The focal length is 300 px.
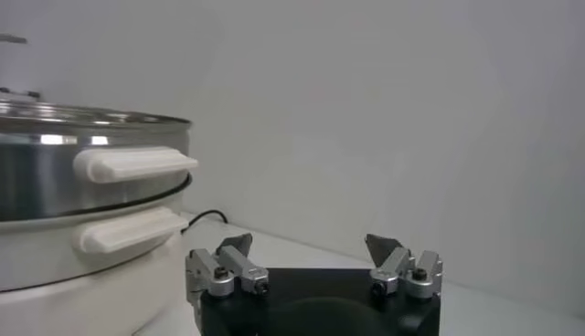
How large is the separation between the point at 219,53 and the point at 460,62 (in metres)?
0.44

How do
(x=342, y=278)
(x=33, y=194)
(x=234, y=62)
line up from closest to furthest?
(x=342, y=278) < (x=33, y=194) < (x=234, y=62)

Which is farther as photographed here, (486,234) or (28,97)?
(28,97)

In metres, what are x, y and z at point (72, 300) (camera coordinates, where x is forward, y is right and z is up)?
(0.242, -0.182, -0.107)

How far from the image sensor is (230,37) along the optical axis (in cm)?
59.2

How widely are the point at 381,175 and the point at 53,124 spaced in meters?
0.44

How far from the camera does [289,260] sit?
0.51 m

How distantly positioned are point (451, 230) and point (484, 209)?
0.195 ft

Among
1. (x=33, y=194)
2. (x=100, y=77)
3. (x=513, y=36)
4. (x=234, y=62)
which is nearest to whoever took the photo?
(x=33, y=194)

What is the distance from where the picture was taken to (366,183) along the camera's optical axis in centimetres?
52.2

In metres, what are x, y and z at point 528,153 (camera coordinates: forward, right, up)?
(0.424, 0.333, 0.022)

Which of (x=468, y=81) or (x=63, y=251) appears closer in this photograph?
(x=63, y=251)

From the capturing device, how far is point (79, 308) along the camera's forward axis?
248mm

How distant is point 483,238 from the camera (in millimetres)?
463

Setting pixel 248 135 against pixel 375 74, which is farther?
pixel 248 135

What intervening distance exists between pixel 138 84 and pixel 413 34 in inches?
23.81

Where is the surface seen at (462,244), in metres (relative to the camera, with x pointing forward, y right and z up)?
(0.476, 0.266, -0.120)

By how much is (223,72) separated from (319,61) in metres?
0.21

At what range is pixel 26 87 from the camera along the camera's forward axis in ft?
2.87

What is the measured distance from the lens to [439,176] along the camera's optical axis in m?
0.47

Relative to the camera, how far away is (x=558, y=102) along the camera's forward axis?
0.40 metres

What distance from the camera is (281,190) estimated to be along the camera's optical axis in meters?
0.59

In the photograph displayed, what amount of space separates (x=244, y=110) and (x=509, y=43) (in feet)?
1.47
